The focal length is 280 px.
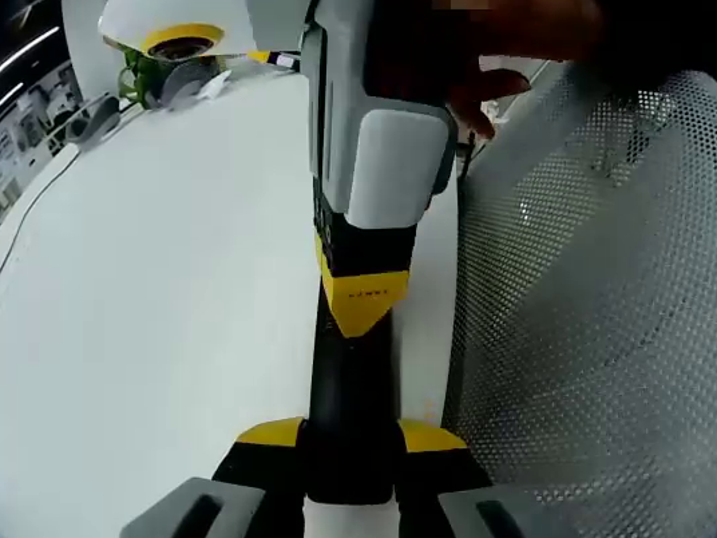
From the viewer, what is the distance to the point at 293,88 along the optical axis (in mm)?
375

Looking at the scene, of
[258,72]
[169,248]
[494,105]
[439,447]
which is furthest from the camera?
[494,105]

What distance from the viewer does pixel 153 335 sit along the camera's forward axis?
14.1 centimetres

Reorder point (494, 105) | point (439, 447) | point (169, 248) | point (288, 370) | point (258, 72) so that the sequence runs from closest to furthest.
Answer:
1. point (439, 447)
2. point (288, 370)
3. point (169, 248)
4. point (258, 72)
5. point (494, 105)

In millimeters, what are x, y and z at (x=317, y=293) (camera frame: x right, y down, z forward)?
(-23, 14, 161)

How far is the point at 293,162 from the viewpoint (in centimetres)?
23.9

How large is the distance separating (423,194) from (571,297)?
94 mm

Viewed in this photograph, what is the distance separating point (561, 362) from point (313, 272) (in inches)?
5.65

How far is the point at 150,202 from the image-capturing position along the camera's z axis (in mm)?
217

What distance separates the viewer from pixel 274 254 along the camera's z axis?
177mm

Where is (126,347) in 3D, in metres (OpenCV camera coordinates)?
(-0.154, 0.051, 0.135)

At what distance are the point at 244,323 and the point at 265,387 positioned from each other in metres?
0.040

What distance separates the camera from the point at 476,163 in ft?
0.659

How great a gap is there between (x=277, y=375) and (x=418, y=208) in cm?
11.1

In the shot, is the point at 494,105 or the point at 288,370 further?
the point at 494,105

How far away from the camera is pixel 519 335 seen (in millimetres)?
124

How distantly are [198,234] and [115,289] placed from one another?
85 millimetres

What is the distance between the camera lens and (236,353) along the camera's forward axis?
0.139 m

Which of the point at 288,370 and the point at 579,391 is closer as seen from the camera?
the point at 579,391

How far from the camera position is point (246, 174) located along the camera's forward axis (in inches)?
9.09

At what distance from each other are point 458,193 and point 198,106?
45.1 cm

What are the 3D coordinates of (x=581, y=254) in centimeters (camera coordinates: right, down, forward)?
(10.5, -0.7, 10.2)

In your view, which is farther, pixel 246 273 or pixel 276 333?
pixel 246 273
